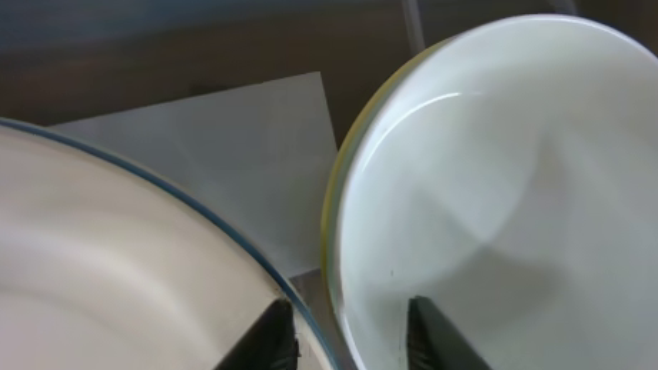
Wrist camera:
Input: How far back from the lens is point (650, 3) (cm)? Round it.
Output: Estimated at 20 centimetres.
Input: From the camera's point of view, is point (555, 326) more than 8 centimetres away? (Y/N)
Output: Y
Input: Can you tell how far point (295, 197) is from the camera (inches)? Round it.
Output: About 7 inches.
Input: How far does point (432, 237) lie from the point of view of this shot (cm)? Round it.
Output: That's 17 centimetres.
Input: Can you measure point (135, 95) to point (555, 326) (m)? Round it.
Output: 0.16 metres or so.
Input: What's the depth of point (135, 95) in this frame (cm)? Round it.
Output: 16 centimetres.
